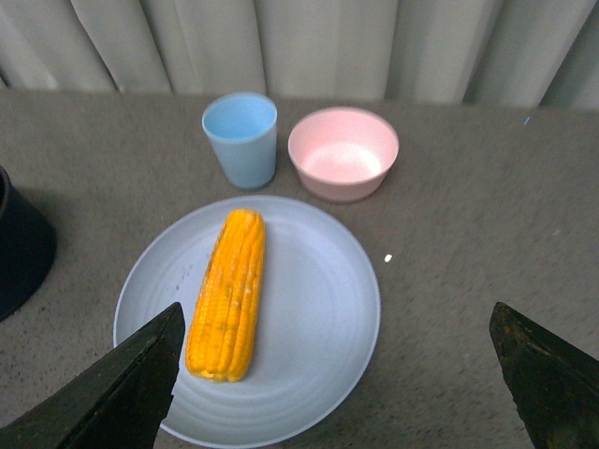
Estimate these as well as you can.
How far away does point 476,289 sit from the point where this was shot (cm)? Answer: ~34.6 centimetres.
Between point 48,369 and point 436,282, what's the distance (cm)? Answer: ~35.6 centimetres.
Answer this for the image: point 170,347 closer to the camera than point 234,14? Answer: Yes.
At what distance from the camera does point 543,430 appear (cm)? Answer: ~8.2 centimetres.
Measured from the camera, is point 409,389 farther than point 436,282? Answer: No.
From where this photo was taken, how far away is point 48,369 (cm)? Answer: ~32.0 centimetres.
